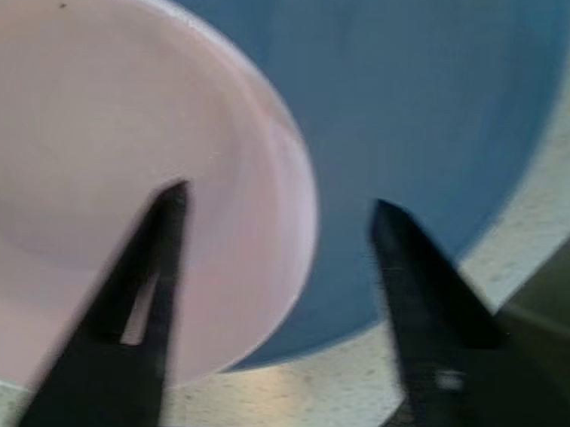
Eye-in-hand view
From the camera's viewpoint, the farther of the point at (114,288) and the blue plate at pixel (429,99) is the blue plate at pixel (429,99).
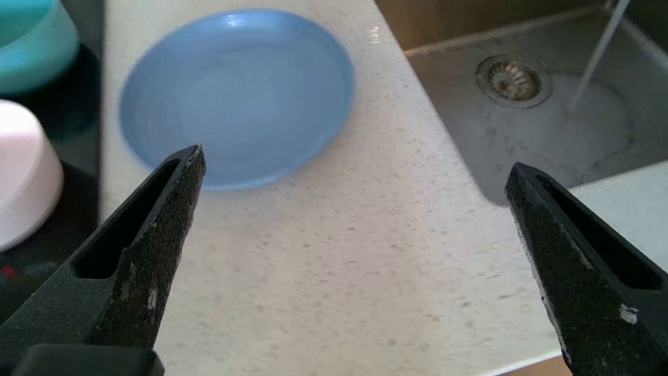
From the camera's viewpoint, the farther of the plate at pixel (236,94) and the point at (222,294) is the plate at pixel (236,94).
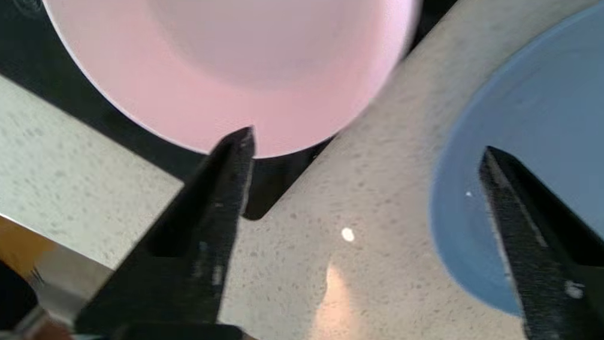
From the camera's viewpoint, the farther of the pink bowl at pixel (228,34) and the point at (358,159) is the point at (358,159).
